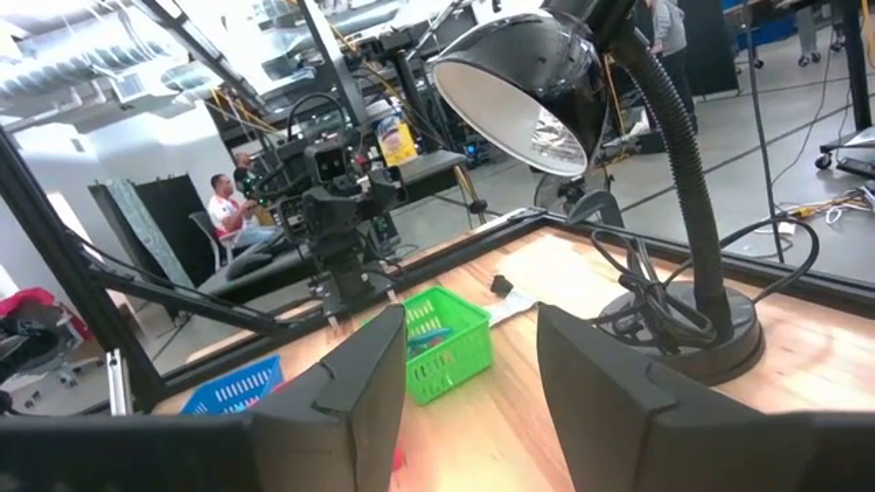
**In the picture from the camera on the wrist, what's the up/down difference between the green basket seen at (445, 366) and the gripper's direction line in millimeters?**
down: 206

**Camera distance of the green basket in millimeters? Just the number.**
435

